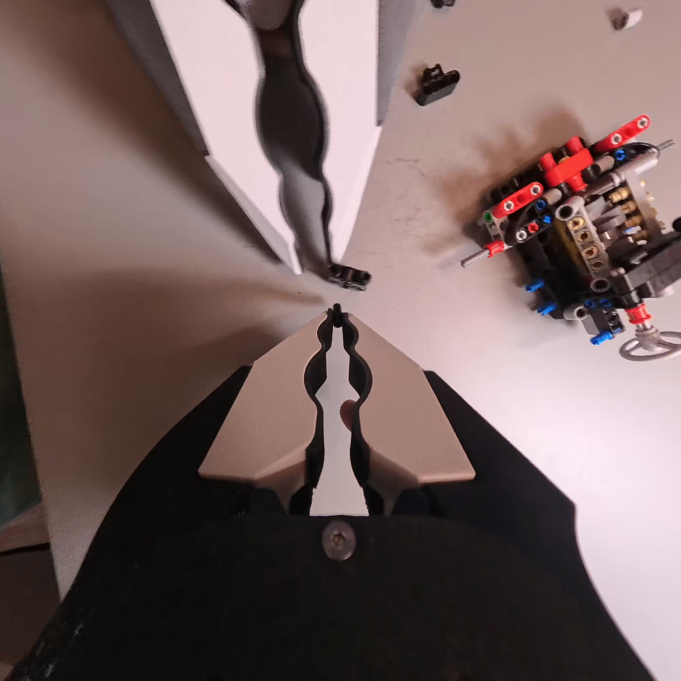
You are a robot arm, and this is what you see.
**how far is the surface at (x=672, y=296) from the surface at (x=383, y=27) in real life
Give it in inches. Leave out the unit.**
8.9

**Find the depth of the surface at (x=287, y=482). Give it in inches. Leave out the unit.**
2.7

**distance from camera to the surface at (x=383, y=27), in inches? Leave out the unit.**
3.6

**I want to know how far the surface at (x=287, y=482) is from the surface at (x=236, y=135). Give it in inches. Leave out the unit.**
4.5

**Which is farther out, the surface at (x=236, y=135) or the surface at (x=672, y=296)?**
surface at (x=672, y=296)

